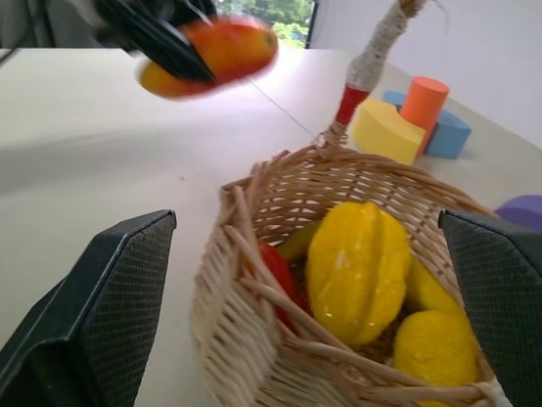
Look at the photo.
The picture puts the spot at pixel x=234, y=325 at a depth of 17.8 cm.
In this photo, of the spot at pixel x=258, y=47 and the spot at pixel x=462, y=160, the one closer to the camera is the spot at pixel x=258, y=47.
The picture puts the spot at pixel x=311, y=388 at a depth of 15.2 cm.
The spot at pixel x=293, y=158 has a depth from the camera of 25.9 cm.
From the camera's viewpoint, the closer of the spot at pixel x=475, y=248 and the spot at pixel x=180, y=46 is the spot at pixel x=475, y=248.
